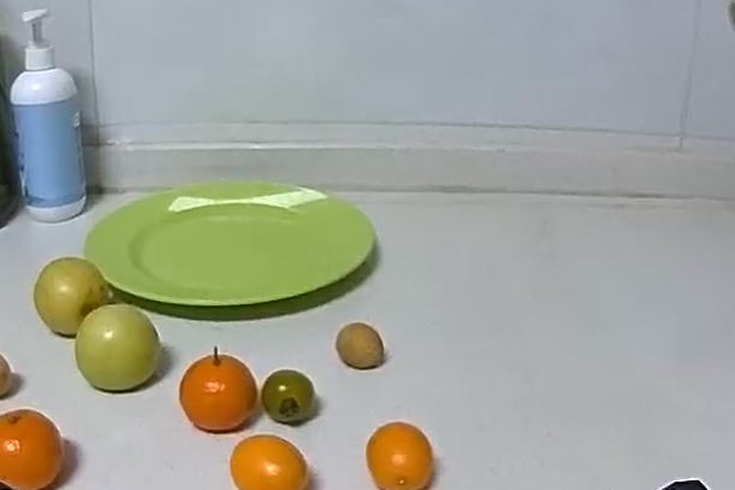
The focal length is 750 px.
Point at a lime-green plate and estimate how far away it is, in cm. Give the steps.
Location: (232, 255)
Endpoints: (83, 249), (377, 249)
Size in pixels = 377 - 83 = 294 px
Real size ≈ 22.0 cm
Distance = focal length × real size / size in pixels = 750 × 22.0 / 294 = 56.1 cm
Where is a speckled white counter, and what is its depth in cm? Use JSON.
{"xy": [570, 460], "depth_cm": 36.2}
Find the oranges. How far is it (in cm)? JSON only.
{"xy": [23, 448], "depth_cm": 31.9}
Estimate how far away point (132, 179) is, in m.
0.70
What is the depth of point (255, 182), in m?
0.66
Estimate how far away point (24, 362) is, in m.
0.43
